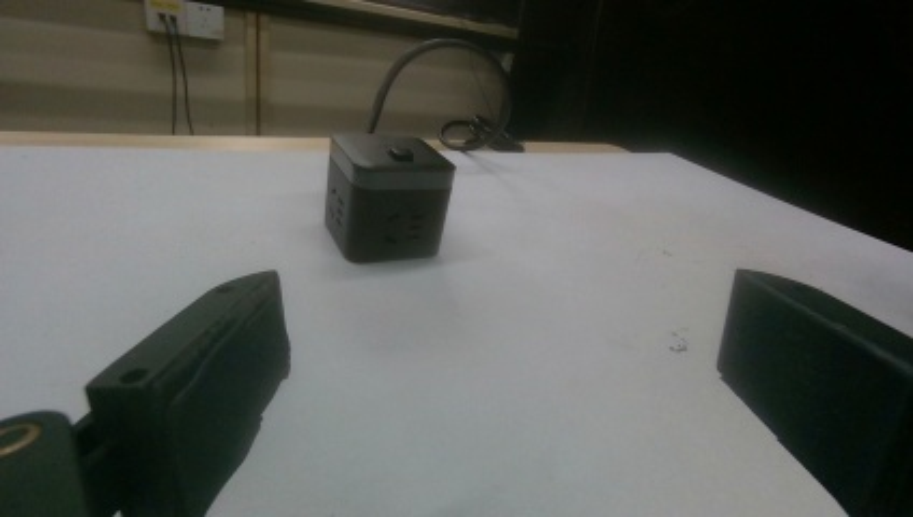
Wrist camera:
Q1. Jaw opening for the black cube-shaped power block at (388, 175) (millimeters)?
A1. 69

